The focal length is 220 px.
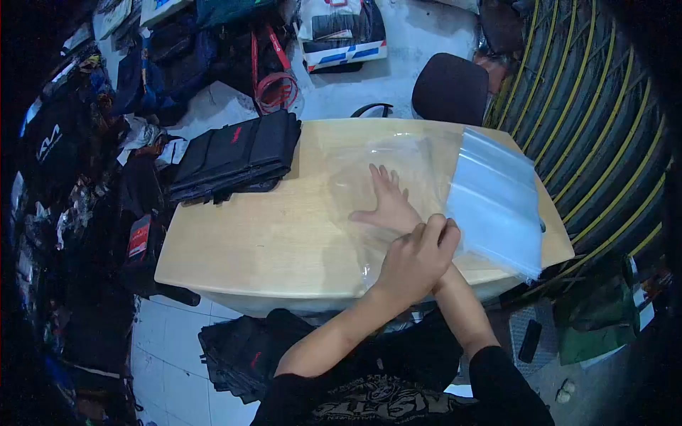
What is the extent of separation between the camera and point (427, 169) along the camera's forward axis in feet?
1.777

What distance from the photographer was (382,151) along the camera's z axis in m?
0.568

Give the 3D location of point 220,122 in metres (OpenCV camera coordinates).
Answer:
(-0.792, -0.604, 1.113)

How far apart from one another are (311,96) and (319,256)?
1033mm

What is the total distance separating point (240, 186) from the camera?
0.468 metres

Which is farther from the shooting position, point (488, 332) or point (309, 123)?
point (309, 123)

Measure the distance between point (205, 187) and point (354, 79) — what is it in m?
0.979

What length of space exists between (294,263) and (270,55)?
0.920 meters

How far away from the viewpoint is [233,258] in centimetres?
41.5

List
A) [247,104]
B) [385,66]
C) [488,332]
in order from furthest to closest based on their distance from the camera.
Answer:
[247,104]
[385,66]
[488,332]

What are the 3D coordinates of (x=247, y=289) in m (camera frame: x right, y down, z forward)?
(-0.204, 0.148, 0.403)

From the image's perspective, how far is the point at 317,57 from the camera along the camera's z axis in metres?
0.778

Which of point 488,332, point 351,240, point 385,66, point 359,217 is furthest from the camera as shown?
point 385,66

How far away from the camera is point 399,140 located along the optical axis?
595mm

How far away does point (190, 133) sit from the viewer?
3.648ft

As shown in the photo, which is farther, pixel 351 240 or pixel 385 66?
pixel 385 66

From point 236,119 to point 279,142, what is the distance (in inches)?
35.84

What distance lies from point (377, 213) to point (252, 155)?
0.324m

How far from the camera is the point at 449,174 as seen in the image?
536mm

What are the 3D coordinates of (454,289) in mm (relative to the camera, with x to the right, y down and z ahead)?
(171, 111, 300)

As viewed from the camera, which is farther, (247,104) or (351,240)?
(247,104)

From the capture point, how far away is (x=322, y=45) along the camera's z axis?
72.0 cm

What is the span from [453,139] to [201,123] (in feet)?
4.613
